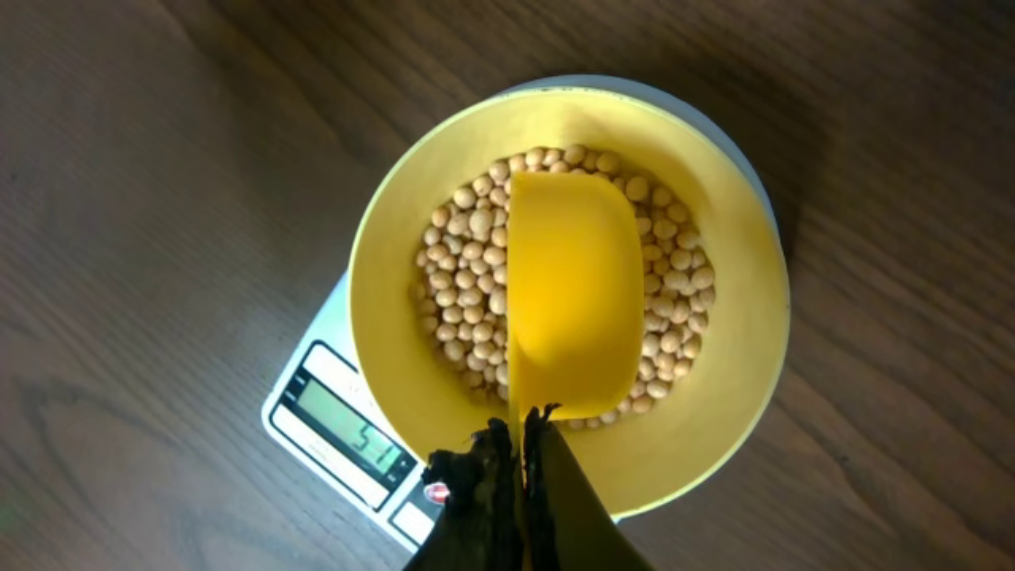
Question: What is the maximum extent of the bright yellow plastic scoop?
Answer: 2.3 in.

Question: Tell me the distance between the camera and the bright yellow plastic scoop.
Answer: 4.5 in.

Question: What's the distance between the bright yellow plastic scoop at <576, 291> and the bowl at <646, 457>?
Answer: 2.8 in.

